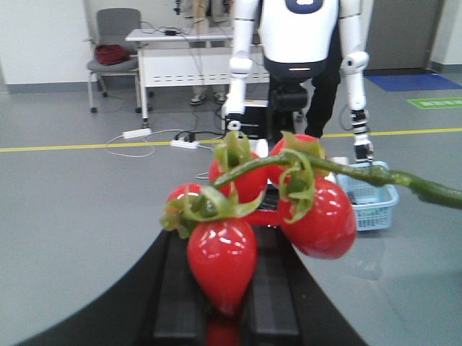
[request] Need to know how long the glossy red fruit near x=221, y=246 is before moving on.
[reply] Roughly 2.3 centimetres
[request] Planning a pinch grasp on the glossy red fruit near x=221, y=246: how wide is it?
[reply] Roughly 1.7 centimetres
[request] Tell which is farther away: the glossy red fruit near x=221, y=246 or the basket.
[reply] The basket
